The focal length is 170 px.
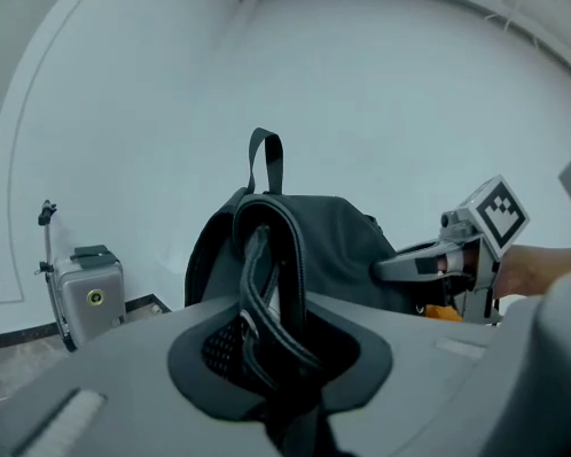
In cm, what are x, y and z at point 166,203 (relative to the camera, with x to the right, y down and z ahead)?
(-86.4, -16.4, 110.0)

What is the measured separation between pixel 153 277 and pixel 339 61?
197.7cm

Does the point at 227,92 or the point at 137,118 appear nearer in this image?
the point at 137,118

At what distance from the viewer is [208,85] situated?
0.977m

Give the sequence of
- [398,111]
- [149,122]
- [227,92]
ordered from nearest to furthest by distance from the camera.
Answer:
[398,111] → [149,122] → [227,92]

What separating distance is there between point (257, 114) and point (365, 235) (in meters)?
1.018

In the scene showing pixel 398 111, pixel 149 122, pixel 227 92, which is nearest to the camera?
pixel 398 111

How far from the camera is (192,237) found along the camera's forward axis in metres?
1.105

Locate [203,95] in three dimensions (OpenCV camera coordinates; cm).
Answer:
(-61.5, -97.9, 99.4)

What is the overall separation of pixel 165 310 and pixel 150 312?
0.421 ft

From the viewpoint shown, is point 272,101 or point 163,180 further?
point 163,180

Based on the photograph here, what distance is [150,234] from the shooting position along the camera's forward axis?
3.442 ft

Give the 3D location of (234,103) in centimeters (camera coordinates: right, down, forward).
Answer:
(-33.5, -81.0, 93.4)

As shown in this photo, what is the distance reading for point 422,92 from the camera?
23.97 inches

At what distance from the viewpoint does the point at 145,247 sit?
1.030m

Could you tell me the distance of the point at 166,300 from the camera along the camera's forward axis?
114.1 centimetres

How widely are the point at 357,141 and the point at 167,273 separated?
4.871ft

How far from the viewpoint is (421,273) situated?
16.0cm

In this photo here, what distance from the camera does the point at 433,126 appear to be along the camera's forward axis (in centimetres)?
62.3

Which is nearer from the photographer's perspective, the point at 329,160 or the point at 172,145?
the point at 329,160

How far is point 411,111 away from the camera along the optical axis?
2.132 ft

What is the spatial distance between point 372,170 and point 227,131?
0.884 m

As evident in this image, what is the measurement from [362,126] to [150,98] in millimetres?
1244
